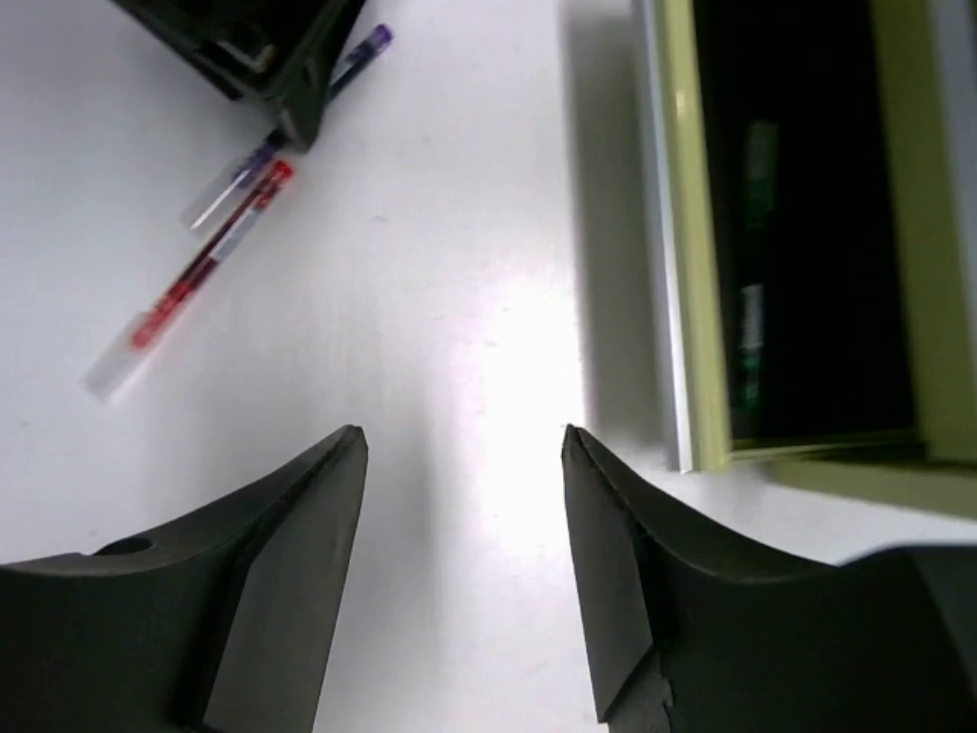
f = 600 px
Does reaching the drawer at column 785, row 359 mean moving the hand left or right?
right
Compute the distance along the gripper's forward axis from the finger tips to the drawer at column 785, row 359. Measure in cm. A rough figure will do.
11
